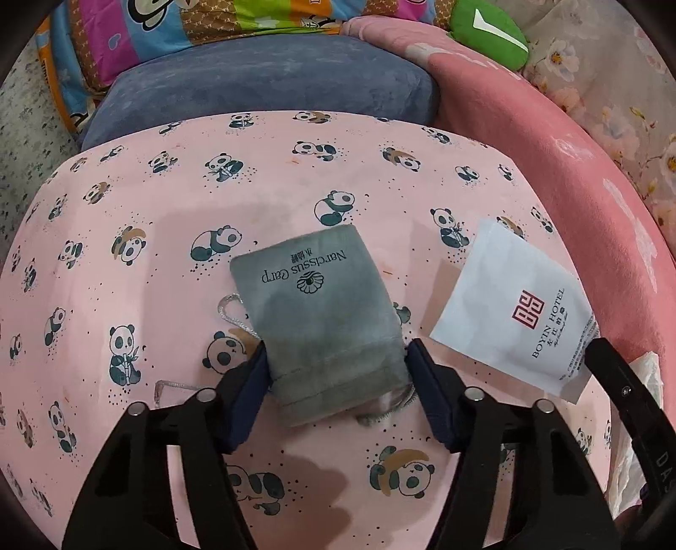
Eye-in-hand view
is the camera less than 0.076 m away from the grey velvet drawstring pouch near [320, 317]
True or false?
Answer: false
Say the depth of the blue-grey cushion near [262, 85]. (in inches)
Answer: 12.4 in or so.
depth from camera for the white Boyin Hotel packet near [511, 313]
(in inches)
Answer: Depth: 4.1 in.
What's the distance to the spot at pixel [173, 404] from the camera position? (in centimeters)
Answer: 9.9 cm.
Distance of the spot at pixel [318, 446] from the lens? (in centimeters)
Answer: The camera is 10.3 cm from the spot at pixel [318, 446].
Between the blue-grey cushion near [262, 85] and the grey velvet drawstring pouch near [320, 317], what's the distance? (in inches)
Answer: They're about 15.3 in apart.
